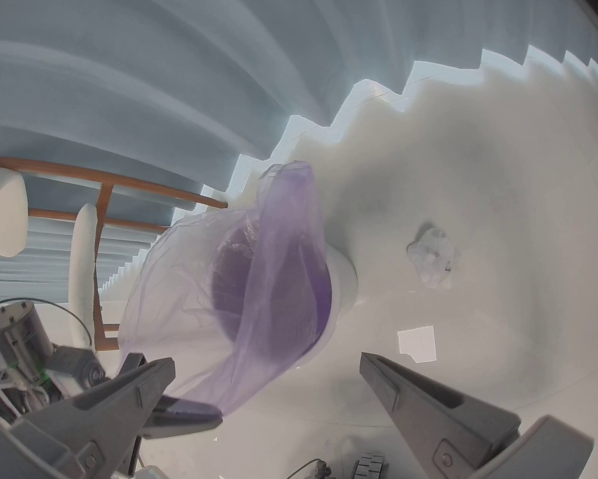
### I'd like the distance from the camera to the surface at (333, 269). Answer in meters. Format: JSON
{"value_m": 0.238}

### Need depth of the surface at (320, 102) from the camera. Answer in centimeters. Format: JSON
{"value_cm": 42.1}

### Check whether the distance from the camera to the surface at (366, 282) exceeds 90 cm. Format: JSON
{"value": false}

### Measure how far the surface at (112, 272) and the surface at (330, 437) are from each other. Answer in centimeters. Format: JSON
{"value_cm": 175.6}

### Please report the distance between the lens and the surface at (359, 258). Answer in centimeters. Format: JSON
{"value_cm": 45.5}

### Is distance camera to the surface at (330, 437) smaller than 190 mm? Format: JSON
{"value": false}

